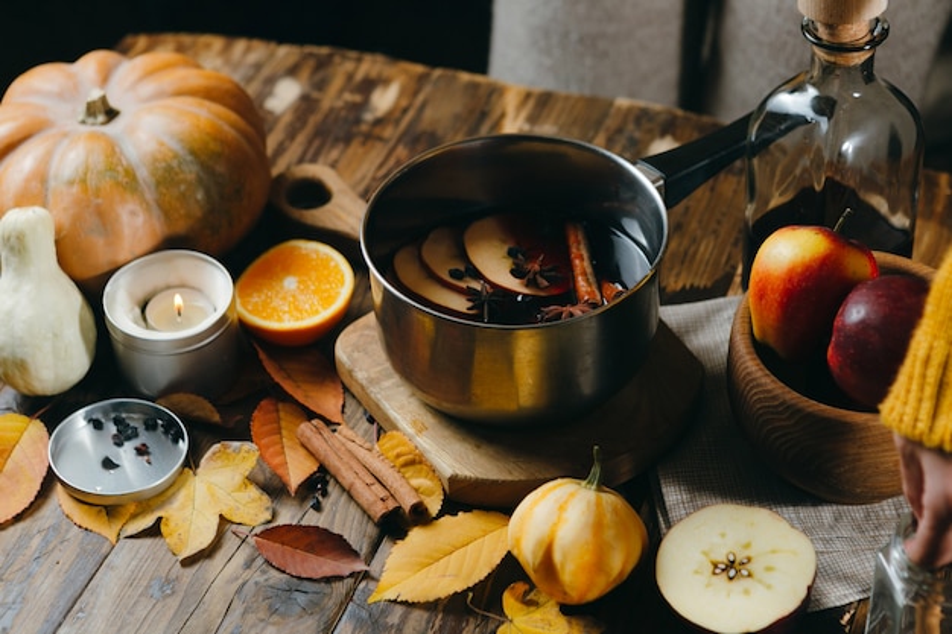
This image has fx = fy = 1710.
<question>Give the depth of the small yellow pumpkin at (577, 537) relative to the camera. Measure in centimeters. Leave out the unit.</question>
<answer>86.6</answer>
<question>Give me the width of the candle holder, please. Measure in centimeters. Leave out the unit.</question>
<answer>7.7</answer>
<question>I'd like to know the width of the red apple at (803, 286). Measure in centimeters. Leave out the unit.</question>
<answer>6.9</answer>
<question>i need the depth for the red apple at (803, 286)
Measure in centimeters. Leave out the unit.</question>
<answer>88.7</answer>
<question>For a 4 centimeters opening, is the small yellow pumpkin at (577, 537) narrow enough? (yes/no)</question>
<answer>No</answer>
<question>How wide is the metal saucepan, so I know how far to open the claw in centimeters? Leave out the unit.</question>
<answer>16.7</answer>
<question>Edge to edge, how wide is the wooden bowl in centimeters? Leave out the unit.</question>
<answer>13.0</answer>
